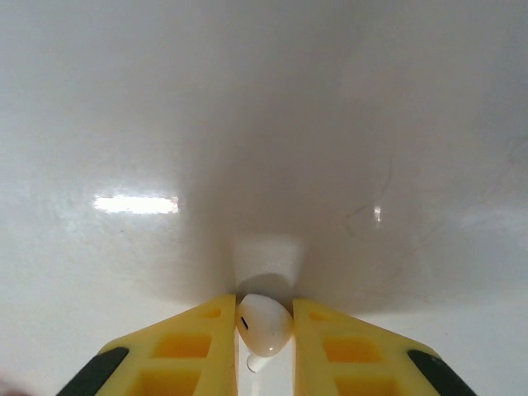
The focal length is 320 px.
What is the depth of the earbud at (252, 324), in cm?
8.4
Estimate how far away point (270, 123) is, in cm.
6.6
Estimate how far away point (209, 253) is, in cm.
8.5
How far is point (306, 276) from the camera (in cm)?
8.8
